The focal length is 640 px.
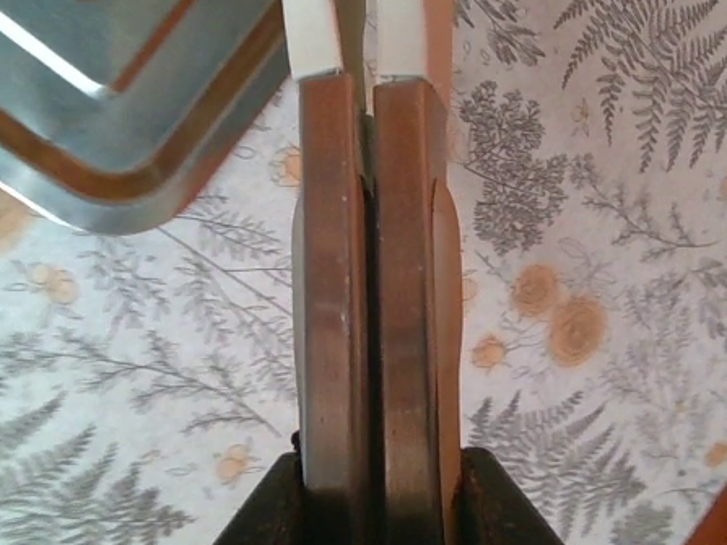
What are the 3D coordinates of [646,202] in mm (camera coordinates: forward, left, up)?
(341, -154, 38)

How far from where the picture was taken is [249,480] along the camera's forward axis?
284 millimetres

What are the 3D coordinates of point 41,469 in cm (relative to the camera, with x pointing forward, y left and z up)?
(24.6, 12.5, -7.7)

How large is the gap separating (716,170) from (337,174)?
1.128 feet

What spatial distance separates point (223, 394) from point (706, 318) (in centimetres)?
29.5

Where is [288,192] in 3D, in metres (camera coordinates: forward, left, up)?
(0.259, 0.030, 0.032)

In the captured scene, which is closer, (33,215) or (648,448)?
(33,215)

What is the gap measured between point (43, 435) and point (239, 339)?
0.083 meters

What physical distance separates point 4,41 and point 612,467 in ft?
1.237

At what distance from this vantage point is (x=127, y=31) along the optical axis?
22.0 cm

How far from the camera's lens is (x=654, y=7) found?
0.311 meters

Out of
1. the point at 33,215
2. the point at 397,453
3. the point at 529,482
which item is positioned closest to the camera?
the point at 397,453

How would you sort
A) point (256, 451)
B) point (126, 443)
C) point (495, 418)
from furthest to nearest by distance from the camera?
point (495, 418)
point (256, 451)
point (126, 443)

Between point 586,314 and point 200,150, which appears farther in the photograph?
point 586,314

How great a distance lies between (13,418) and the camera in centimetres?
23.7

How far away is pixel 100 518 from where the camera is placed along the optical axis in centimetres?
26.0

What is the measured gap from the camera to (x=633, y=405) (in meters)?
0.378

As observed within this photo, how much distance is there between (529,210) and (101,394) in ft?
0.687

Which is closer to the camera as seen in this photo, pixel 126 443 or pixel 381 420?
pixel 381 420

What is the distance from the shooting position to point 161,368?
256mm

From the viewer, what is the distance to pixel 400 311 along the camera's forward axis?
84 mm

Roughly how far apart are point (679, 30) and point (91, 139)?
11.32 inches

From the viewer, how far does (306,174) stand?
0.283ft
